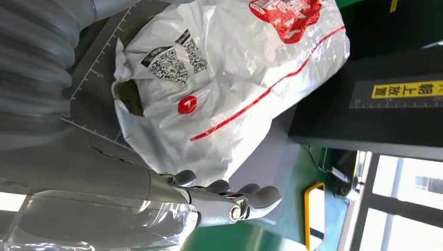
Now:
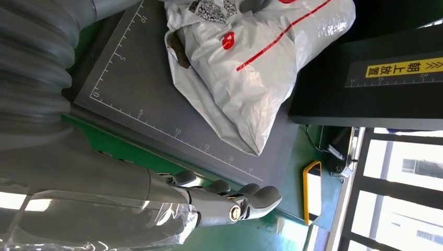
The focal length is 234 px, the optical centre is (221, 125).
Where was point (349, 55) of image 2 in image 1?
[354, 73]
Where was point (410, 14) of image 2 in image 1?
[421, 31]
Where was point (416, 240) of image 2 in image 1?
out of view
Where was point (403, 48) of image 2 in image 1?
[413, 67]
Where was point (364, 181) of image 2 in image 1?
[373, 199]
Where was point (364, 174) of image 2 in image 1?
[374, 191]
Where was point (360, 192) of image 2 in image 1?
[369, 210]
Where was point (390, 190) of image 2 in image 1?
[401, 210]
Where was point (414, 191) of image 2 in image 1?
[427, 211]
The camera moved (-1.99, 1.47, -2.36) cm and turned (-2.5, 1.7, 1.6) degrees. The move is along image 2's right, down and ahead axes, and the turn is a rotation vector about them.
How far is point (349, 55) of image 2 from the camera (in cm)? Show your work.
Match in image 1: (354, 73)
Lens distortion: small
Corrected for the turn = (354, 73) rotated by (2.5, -1.7, -1.6) degrees = (345, 60)
Shift in y = 60 - 55 = 5 px, too small to triangulate
Estimated depth: about 38.7 cm
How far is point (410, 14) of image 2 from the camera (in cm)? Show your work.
Match in image 1: (421, 31)
Lens distortion: small
Corrected for the turn = (421, 31) rotated by (2.5, -1.7, -1.6) degrees = (410, 16)
Shift in y = 16 - 14 = 2 px, too small to triangulate
Estimated depth: about 42.1 cm
